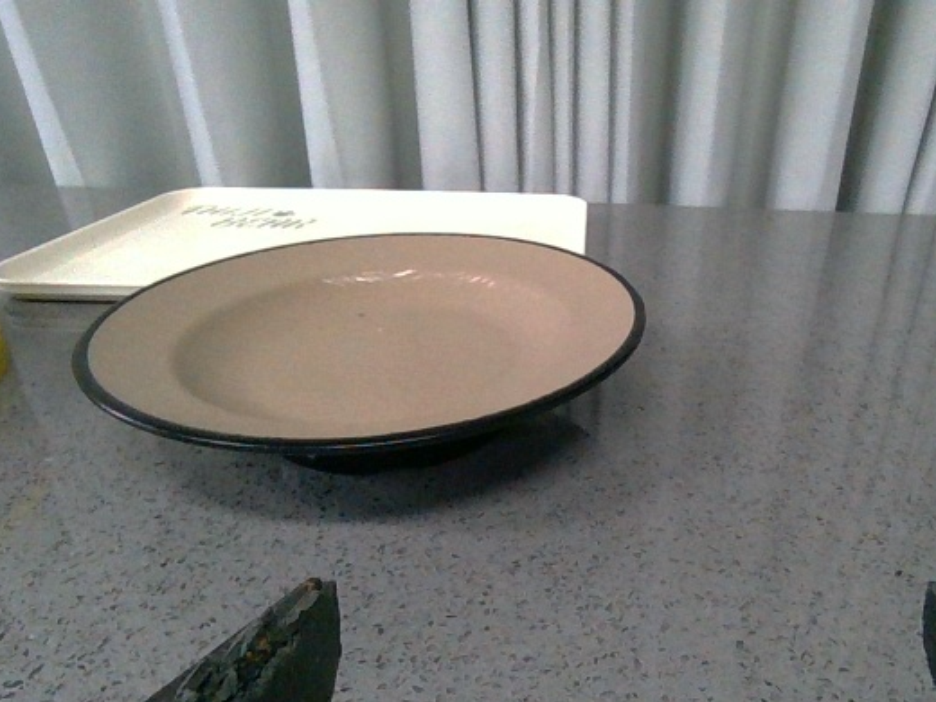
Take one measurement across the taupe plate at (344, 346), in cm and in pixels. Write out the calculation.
Real span ≈ 21.2 cm
Opposite edges: (74, 371), (642, 319)
Apparent span = sqrt((642 - 74)^2 + (371 - 319)^2) = 570 px
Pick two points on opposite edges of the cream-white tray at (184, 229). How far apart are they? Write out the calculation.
Real span ≈ 44.1 cm
Opposite edges: (11, 258), (583, 201)
Apparent span = sqrt((583 - 11)^2 + (258 - 201)^2) = 575 px
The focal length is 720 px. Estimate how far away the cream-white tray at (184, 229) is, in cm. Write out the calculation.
Depth = focal length * real span / apparent span = 720 * 44.1 / 575 = 55.2 cm
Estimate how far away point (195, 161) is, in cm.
72.1
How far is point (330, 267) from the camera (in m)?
0.38
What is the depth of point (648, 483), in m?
0.27
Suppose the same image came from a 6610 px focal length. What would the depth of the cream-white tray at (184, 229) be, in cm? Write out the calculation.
Depth = focal length * real span / apparent span = 6610 * 44.1 / 575 = 507.0 cm
